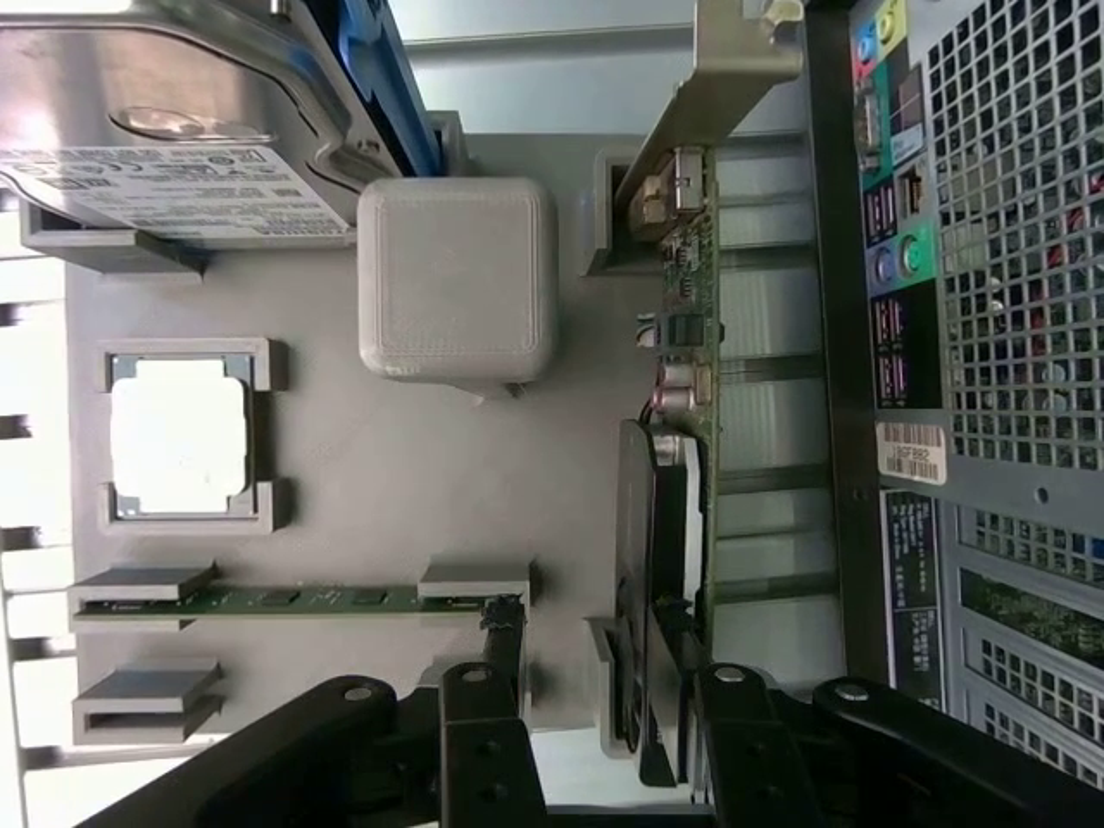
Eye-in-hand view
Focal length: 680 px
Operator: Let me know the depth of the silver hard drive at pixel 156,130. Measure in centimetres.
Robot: ~12.8 centimetres
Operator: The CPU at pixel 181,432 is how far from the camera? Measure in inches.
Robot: ~8.6 inches
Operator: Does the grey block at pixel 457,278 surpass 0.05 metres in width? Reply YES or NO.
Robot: NO
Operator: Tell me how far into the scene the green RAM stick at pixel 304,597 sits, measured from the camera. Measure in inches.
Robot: ~8.8 inches
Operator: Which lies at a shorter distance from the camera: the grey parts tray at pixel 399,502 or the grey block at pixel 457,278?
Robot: The grey block
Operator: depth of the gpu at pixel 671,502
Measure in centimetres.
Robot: ~16.1 centimetres
